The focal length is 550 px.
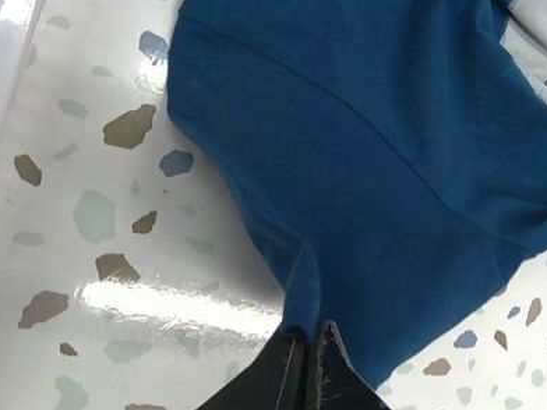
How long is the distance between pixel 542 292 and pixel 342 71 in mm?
211

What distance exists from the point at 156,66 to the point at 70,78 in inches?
1.43

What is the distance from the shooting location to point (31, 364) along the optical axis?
25.0 cm

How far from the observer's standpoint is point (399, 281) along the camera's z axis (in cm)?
28.2

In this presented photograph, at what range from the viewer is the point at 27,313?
0.812 ft

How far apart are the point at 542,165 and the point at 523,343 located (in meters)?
0.124

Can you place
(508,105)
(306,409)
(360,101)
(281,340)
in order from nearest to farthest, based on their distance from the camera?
(306,409), (281,340), (360,101), (508,105)

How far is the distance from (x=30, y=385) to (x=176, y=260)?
84 mm

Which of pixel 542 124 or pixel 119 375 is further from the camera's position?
pixel 542 124

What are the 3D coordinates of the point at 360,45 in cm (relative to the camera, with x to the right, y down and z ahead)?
(4.5, -8.1, 27.6)

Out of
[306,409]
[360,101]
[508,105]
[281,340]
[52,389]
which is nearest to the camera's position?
[306,409]

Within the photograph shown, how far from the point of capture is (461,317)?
0.303 meters

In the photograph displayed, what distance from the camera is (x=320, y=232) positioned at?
276 millimetres

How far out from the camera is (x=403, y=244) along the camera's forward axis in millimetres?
285

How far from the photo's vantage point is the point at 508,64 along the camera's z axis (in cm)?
29.5

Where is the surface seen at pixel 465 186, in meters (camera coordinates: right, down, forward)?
(0.112, -0.011, 0.307)

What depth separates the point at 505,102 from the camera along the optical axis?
304mm

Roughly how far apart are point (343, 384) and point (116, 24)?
0.671 feet

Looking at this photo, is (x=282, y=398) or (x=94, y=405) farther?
(x=94, y=405)

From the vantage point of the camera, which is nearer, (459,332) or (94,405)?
(94,405)

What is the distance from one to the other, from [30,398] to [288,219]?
0.142 metres

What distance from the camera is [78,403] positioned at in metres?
0.259

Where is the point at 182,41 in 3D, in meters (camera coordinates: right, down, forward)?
(-0.040, -0.073, 0.254)
